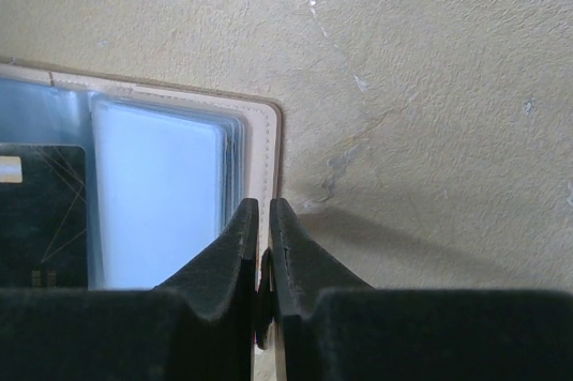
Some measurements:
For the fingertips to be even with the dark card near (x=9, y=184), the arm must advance 2.5 cm.
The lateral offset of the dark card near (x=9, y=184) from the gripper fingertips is 10.1 cm to the left.
